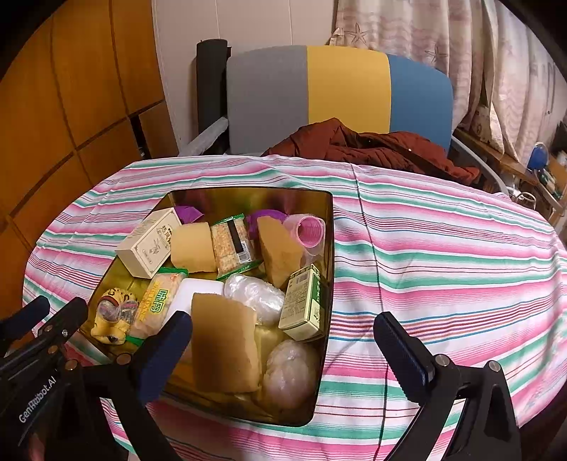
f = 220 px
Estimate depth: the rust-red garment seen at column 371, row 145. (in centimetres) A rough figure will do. 55 cm
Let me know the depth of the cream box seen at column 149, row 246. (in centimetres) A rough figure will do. 24 cm
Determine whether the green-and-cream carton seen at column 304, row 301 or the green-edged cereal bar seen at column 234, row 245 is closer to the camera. the green-and-cream carton
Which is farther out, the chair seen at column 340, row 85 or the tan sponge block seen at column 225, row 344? the chair
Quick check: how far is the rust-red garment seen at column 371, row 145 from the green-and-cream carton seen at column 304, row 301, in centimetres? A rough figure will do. 56 cm
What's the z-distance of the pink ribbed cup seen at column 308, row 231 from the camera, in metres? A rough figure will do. 0.22 m
